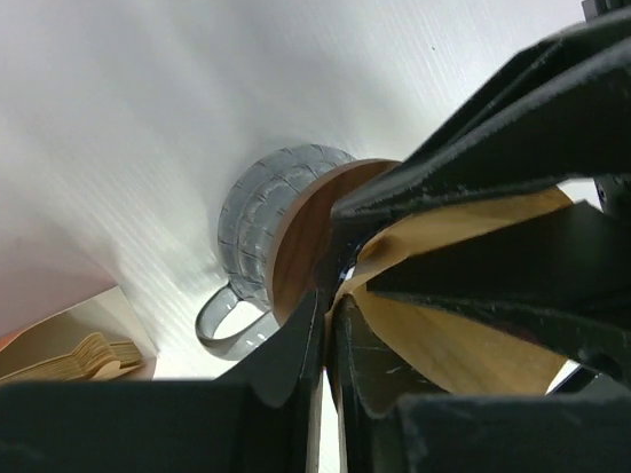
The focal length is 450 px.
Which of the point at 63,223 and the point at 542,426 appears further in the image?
the point at 63,223

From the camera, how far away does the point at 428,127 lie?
12.07 inches

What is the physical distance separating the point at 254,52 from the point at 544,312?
0.706 ft

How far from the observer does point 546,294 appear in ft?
0.33

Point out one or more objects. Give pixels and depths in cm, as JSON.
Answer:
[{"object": "mug", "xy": [262, 217], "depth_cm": 23.7}]

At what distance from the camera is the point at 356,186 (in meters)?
0.18

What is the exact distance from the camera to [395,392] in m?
0.07

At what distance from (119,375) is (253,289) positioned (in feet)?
0.28

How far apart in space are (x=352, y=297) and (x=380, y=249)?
0.84 inches

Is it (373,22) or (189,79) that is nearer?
(189,79)

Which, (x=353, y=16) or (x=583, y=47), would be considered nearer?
(x=583, y=47)

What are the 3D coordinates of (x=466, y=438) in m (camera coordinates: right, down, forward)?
(0.011, 0.014, 0.031)

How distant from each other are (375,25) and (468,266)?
0.20 m

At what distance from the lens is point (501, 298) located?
110mm

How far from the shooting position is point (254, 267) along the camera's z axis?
0.24 metres

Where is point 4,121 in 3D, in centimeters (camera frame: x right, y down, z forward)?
(-15.3, -5.6, 22.3)

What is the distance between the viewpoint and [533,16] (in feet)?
1.02

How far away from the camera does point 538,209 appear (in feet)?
0.46
